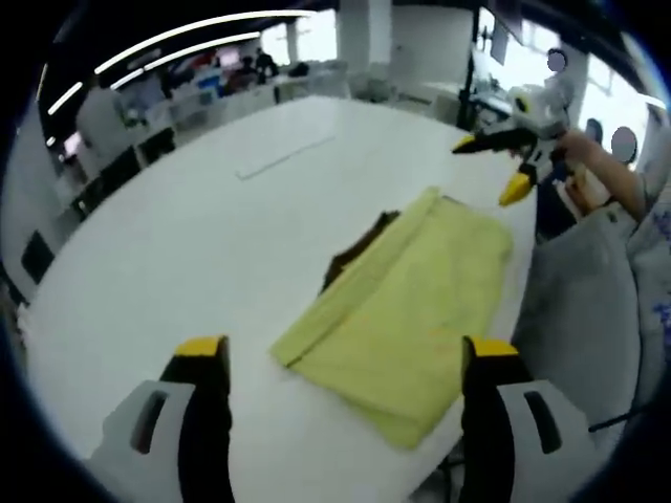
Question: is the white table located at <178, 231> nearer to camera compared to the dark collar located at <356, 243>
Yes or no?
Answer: no

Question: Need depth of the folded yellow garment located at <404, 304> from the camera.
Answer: 0.244 metres

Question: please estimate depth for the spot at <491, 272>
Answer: 0.264 metres

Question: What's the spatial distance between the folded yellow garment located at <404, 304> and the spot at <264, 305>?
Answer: 0.167 metres

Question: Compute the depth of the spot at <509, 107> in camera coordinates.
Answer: 0.662 metres

